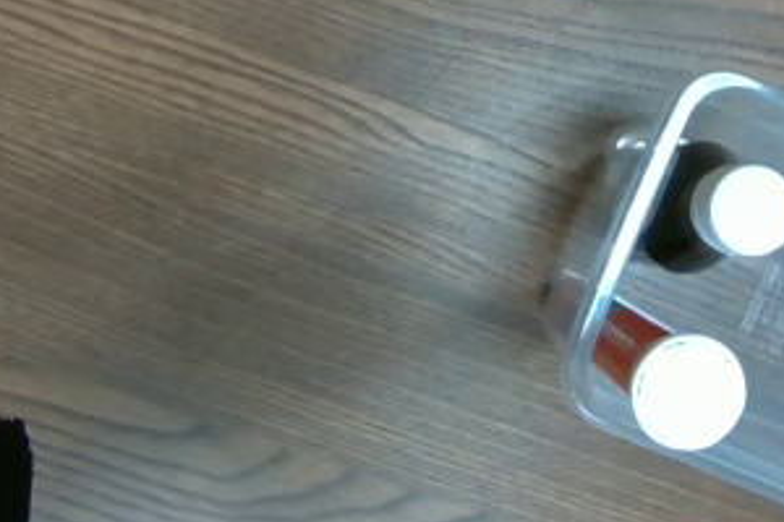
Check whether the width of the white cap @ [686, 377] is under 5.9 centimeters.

yep

